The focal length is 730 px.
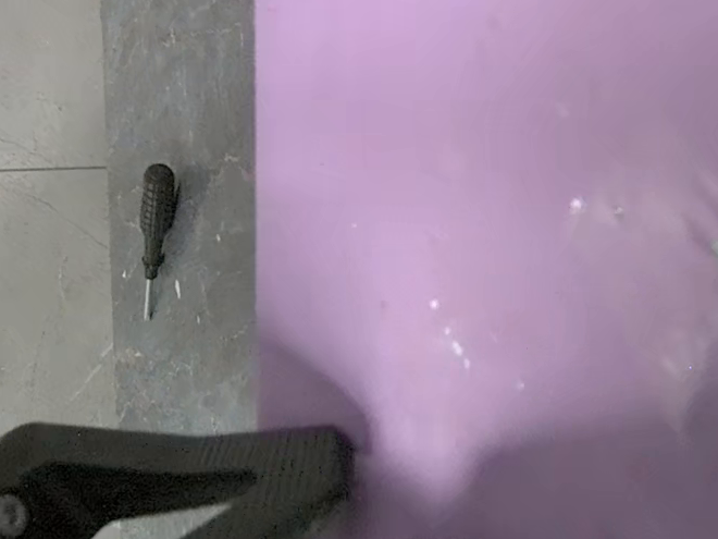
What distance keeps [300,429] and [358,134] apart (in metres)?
0.048

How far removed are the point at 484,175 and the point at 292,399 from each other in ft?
0.217

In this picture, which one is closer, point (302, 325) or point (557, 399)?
point (557, 399)

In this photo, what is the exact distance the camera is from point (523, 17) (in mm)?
78

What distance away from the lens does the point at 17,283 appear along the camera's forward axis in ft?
2.004

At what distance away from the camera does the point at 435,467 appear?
0.105 metres

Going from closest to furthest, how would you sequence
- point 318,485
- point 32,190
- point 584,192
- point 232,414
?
point 584,192 → point 318,485 → point 232,414 → point 32,190

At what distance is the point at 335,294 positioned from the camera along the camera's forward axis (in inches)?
4.79

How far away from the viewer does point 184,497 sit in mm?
138

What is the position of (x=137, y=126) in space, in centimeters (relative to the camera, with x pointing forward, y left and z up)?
(47.6, 13.7, 8.7)

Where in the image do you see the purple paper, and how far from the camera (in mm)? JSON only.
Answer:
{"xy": [516, 17], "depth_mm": 79}

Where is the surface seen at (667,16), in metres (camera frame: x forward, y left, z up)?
(0.063, -0.029, 0.022)

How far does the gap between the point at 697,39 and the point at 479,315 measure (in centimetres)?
4.3

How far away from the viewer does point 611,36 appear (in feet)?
0.225

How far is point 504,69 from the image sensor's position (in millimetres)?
82

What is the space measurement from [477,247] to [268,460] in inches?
2.15

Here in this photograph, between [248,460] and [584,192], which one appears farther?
[248,460]

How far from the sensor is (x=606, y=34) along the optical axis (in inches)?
2.73
